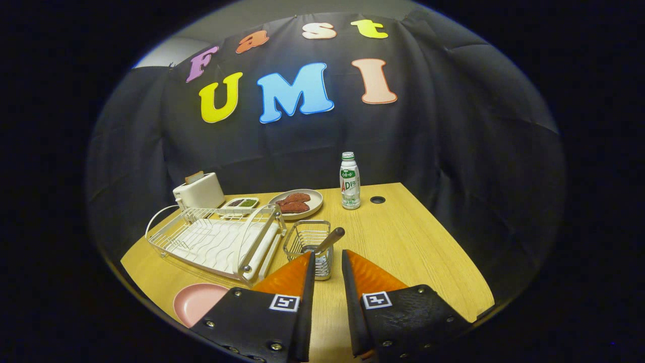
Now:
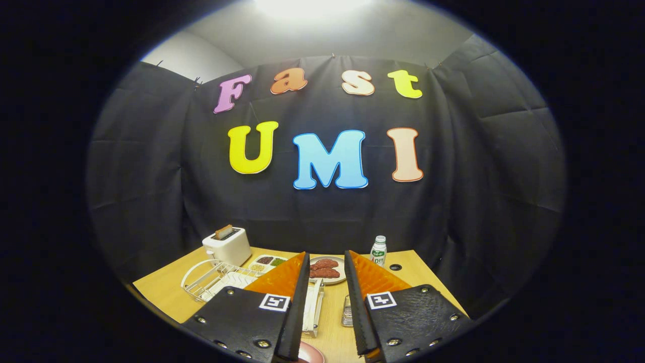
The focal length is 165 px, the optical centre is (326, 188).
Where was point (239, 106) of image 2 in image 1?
[207, 70]
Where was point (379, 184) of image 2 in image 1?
[348, 108]
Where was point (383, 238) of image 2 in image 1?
[350, 153]
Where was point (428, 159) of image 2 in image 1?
[401, 85]
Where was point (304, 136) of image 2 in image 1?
[267, 77]
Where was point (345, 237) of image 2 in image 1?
[318, 166]
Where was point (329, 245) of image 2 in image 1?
[301, 176]
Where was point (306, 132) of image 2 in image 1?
[268, 73]
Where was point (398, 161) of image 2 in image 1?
[367, 85]
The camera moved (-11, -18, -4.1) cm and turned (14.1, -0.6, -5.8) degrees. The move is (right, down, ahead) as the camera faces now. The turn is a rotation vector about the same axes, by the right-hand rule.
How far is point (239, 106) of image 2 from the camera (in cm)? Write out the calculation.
Same point in image 1: (207, 70)
Lens distortion: too large to triangulate
Depth by eye ≈ 72.8 cm
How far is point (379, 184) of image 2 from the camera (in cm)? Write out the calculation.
Same point in image 1: (348, 108)
Lens distortion: too large to triangulate
Depth by eye ≈ 70.5 cm
